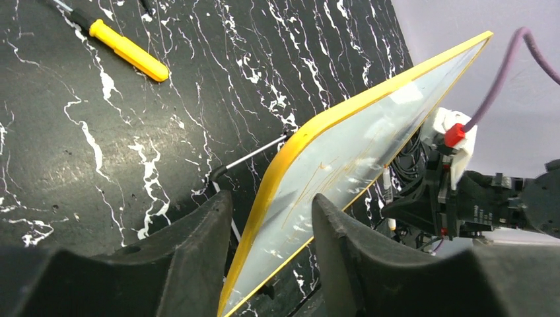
1. In terms of depth, which comes first from the camera: point (188, 156) or point (109, 289)?
Between point (109, 289) and point (188, 156), the nearer to the camera turns out to be point (109, 289).
2. camera to point (365, 63) distance pls
[m]
The camera depth at point (365, 63) is 0.600 m.
3. Are the camera and point (543, 152) separated by more than 0.4 m? (Y/N)
Y
4. Is point (88, 216) in front of point (458, 178), as seen from the camera? (Y/N)
Y
5. How far from point (188, 156) is point (541, 47) in m?
Straight-line distance, point (541, 47) to point (188, 156): 0.744 m.
